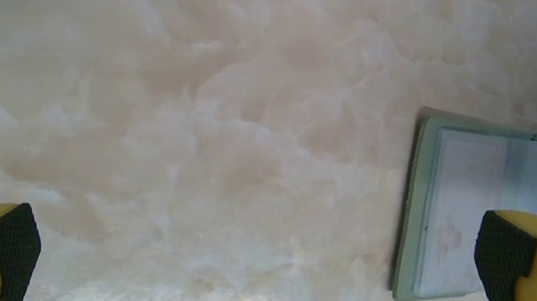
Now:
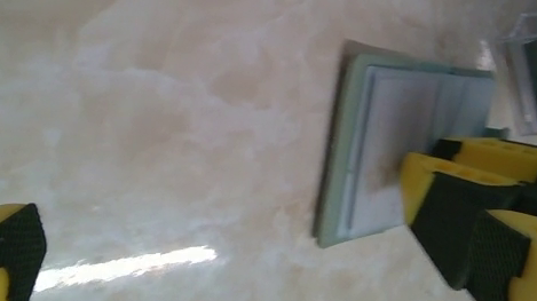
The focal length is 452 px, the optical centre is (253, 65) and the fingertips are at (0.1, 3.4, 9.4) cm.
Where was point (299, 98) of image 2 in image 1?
[377, 155]
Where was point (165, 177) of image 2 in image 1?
[257, 216]
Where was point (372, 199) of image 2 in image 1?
[446, 259]
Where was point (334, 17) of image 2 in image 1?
[411, 83]
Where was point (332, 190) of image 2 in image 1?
[407, 245]
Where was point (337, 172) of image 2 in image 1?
[411, 228]
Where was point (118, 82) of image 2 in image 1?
[226, 131]
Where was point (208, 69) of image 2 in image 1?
[299, 124]
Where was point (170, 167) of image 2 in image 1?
[262, 207]
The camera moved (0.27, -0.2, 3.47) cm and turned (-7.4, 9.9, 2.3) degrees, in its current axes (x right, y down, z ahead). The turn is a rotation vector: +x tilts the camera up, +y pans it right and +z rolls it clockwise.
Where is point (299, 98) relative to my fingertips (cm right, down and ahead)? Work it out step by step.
Match in image 1: (377, 155)
Lens distortion: small
Without the rotation = (377, 155) rotated by (7.4, -9.9, -2.3) degrees = (297, 90)
Disparity in y = 90 − 98 = -8 px, too small to triangulate
Depth ≈ 21.8 cm
Right of the camera = (x − centre x) × depth / focal length = (299 − 253) × 21.8 / 452 = 2.2 cm
Down from the camera = (y − centre y) × depth / focal length = (98 − 65) × 21.8 / 452 = 1.6 cm
From the fingertips = (right, down, depth) − fingertips = (2.2, 1.6, 21.8) − (0.1, 3.4, 9.4) = (2.1, -1.8, 12.4) cm
Between the fingers? no
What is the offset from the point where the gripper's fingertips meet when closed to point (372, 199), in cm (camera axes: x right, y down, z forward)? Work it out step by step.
Match in image 1: (446, 259)
Lens distortion: small
Without the rotation = (446, 259) rotated by (7.4, -9.9, -2.3) degrees = (359, 179)
Disparity in y = 179 − 199 = -20 px
Pixels from centre = 179 − 65 = 114 px
Depth = (focal length × move down − pixels from centre × move ahead) / disparity = (452 × (-0.2) − 114 × 3.47) / (-20) = (-90.4 − 395.58) / (-20) = -485.98 / (-20) = 24.3 cm
Right of the camera = (x − centre x) × depth / focal length = (372 − 253) × 24.3 / 452 = 6.4 cm
Down from the camera = (y − centre y) × depth / focal length = (199 − 65) × 24.3 / 452 = 7.2 cm
From the fingertips = (right, down, depth) − fingertips = (6.4, 7.2, 24.3) − (0.1, 3.4, 9.4) = (6.3, 3.8, 14.9) cm
Between the fingers? no
